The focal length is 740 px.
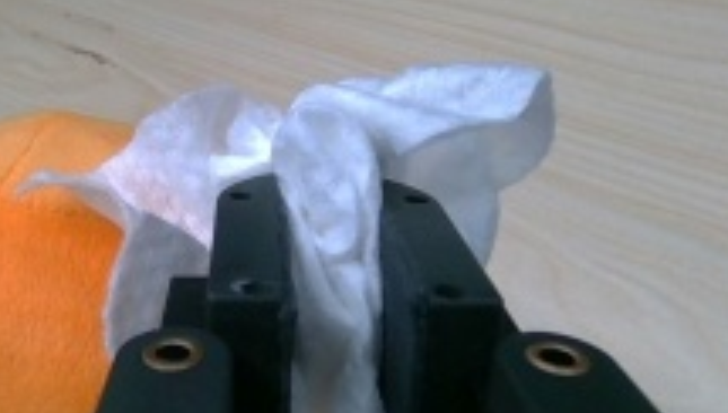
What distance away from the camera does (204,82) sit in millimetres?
349

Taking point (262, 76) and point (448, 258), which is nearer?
point (448, 258)

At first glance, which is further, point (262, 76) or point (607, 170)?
point (262, 76)

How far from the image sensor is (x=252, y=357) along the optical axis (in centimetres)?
7.3

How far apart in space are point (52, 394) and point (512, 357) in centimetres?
7.4

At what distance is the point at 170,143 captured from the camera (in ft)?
0.394

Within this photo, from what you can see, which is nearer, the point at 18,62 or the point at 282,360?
the point at 282,360

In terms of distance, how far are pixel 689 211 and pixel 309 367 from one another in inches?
7.22

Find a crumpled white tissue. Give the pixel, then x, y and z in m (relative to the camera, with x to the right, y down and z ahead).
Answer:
(377,140), at (0.001, -0.009, 0.102)

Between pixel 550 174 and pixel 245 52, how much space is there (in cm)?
17.1

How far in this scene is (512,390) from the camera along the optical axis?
6.8 cm

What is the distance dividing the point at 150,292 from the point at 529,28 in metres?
0.258

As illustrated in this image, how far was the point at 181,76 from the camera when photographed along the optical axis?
35.9cm

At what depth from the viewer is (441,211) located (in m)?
0.093

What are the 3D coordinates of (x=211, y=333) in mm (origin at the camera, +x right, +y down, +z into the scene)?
(-15, 13, 72)

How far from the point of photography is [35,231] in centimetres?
12.9

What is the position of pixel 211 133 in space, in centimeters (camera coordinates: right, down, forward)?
(-2.6, -1.2, 12.1)

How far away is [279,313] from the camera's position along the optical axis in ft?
0.237
